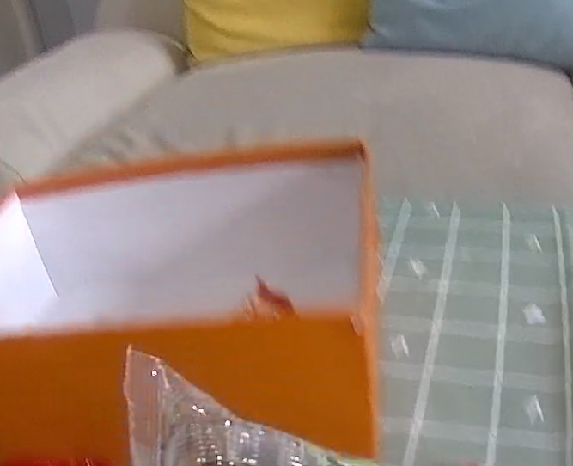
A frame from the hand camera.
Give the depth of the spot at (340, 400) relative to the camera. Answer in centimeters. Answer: 30.7
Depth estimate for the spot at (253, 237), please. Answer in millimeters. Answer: 505
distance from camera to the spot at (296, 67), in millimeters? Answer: 1022
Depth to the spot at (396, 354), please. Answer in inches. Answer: 16.6
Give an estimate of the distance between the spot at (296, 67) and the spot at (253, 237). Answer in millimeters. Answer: 587
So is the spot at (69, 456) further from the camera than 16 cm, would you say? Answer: yep
